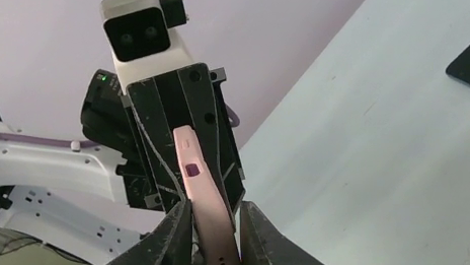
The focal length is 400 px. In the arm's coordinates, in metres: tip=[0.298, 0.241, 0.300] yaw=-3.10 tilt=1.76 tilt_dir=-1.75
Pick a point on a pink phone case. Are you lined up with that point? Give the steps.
Pink phone case: pixel (218, 245)
Where the gripper would land if it went straight down: below the image
Gap right in the image: about -0.004 m
Gap up in the image: about -0.015 m, after correcting for the viewing angle (in raw pixels, the point is above the landing spot)
Image right, in the arm's axes = (cos(yaw), sin(yaw)) = (cos(-3.10), sin(-3.10)) = (-0.999, -0.042)
Image up, in the arm's axes = (-sin(yaw), cos(yaw)) = (0.042, -0.999)
Move = gap right * image right + gap up * image up = -0.004 * (-0.999, -0.042) + (-0.015) * (0.042, -0.999) = (0.003, 0.015) m
Target = tip + move = (0.298, 0.241) + (0.003, 0.015) = (0.301, 0.256) m
Length of the move = sqrt(0.003^2 + 0.015^2) = 0.015 m
Lined up (within 0.02 m)? 0.015 < 0.02, so yes
